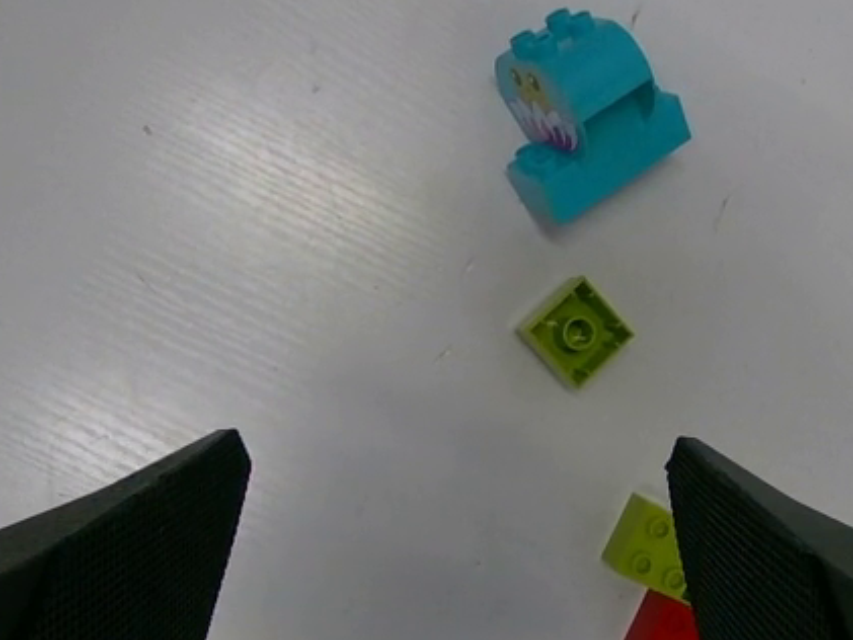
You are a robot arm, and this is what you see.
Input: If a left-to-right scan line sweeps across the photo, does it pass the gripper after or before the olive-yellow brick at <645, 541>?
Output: Before.
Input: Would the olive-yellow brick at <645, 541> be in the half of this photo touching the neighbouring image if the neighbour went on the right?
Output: Yes.
